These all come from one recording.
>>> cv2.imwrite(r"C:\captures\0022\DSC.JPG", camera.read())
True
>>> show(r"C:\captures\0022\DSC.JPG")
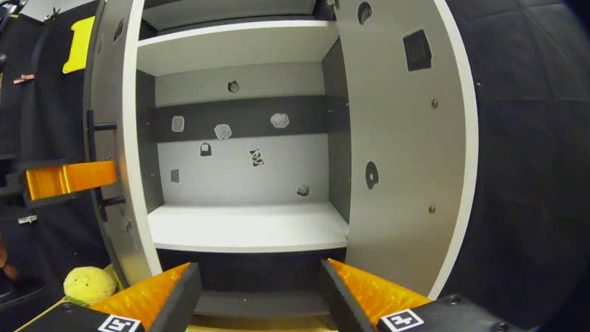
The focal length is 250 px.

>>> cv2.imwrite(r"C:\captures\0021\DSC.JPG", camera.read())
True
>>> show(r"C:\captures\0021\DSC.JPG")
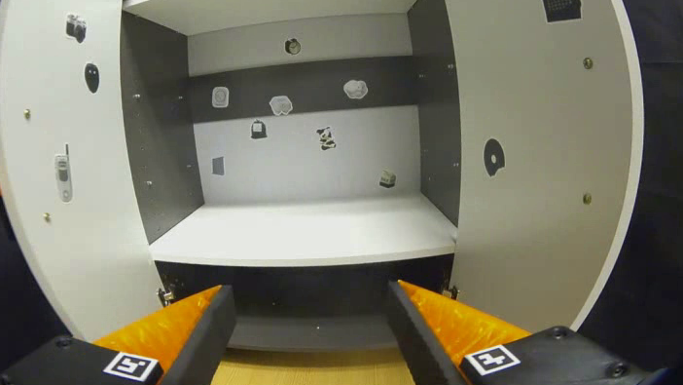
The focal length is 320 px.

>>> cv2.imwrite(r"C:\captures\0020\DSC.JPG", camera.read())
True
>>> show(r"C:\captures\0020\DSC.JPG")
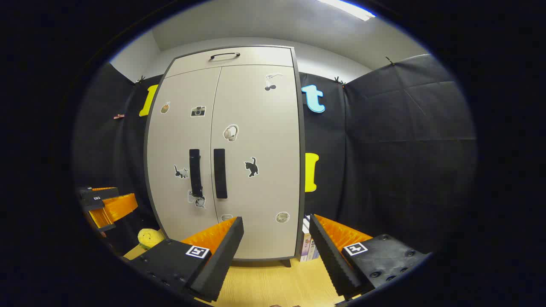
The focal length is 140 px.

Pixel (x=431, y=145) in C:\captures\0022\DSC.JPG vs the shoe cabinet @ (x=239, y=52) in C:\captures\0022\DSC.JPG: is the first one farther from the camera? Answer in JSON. {"answer": false}
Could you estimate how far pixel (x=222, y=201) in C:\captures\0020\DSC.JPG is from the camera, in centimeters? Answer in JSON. {"answer_cm": 36.2}
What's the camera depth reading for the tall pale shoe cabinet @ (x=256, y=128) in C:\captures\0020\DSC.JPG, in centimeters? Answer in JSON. {"answer_cm": 37.1}
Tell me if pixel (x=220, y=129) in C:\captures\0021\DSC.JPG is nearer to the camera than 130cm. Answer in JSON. {"answer": true}
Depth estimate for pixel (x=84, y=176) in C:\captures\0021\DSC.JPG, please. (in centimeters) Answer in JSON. {"answer_cm": 31.3}
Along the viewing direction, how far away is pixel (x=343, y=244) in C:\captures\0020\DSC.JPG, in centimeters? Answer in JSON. {"answer_cm": 7.6}
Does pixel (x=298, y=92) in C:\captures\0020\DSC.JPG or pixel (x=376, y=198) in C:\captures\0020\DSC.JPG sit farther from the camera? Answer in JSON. {"answer": "pixel (x=376, y=198) in C:\\captures\\0020\\DSC.JPG"}
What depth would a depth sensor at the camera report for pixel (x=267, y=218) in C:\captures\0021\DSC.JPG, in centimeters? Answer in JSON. {"answer_cm": 59.1}
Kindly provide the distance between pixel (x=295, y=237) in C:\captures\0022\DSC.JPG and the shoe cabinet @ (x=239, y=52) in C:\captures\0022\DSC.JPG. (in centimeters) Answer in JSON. {"answer_cm": 48.7}
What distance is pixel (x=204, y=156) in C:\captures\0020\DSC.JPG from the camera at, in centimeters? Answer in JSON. {"answer_cm": 35.3}
